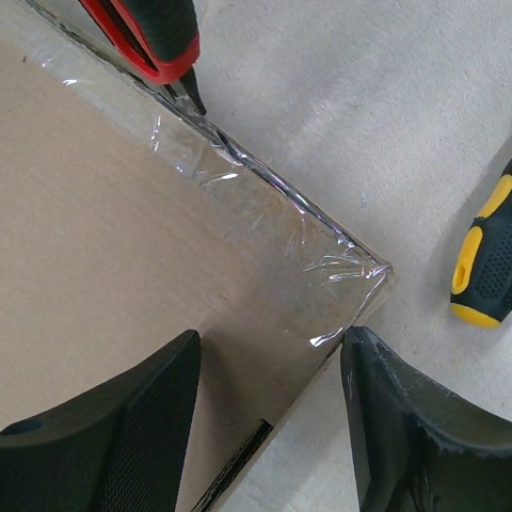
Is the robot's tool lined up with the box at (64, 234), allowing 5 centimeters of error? no
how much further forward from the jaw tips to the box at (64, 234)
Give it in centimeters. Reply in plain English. The forward offset of the box at (64, 234) from the gripper's fingertips along the approach axis is 3.3 centimeters.
